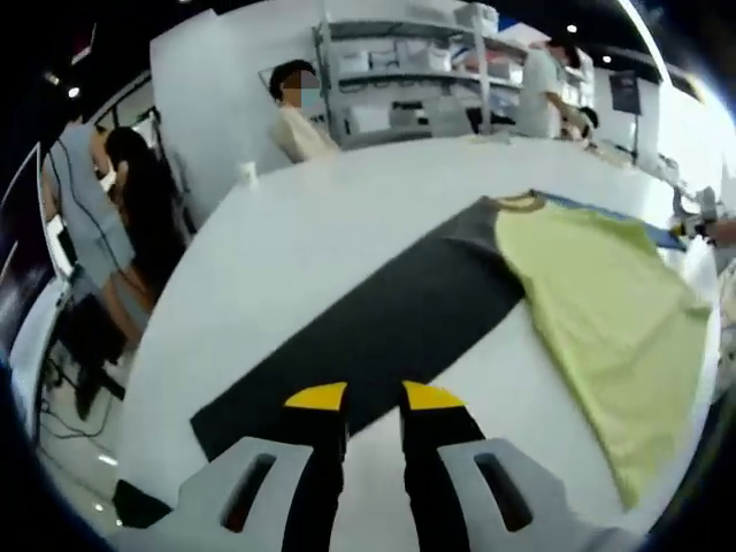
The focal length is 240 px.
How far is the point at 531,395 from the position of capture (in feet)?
0.441

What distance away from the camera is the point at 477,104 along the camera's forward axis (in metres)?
2.260

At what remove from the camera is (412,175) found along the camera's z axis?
523 mm

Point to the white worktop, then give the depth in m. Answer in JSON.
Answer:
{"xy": [299, 242], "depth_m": 0.343}

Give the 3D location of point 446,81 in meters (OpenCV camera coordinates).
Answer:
(0.845, -2.265, 2.069)

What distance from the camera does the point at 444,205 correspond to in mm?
375

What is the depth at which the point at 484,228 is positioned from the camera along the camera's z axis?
0.981 feet

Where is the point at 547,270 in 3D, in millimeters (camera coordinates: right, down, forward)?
(191, -6, 219)

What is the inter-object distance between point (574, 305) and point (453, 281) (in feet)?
0.424

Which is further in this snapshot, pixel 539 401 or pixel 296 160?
pixel 296 160

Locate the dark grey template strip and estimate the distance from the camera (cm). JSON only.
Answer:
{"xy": [381, 328], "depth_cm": 20.3}

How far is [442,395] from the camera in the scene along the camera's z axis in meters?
0.089

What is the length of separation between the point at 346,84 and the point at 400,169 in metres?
2.148

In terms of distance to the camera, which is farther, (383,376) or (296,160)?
(296,160)

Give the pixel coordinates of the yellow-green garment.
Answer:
(598,311)

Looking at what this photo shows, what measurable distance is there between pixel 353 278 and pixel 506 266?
167 mm

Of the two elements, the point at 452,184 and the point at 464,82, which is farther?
the point at 464,82

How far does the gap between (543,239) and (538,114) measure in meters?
1.570

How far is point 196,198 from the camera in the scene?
1.842 m

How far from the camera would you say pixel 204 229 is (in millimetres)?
493
